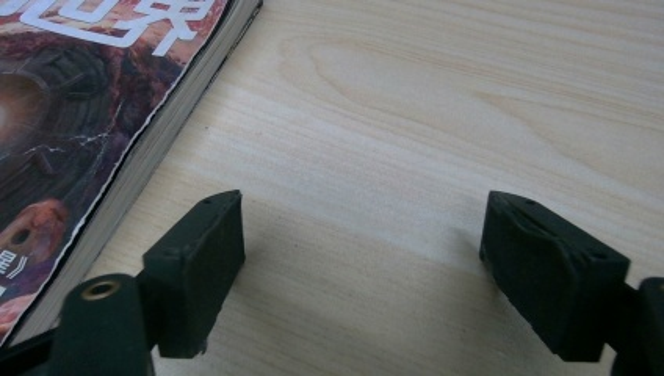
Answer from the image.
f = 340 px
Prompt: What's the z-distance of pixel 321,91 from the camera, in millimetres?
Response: I'd estimate 131 mm.

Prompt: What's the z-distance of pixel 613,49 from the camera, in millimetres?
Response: I'd estimate 138 mm.

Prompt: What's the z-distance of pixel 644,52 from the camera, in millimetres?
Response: I'd estimate 137 mm.

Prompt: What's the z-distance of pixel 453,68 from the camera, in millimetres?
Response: I'd estimate 135 mm.

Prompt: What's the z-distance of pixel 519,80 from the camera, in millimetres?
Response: I'd estimate 131 mm.

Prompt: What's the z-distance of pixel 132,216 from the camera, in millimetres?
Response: I'd estimate 108 mm.

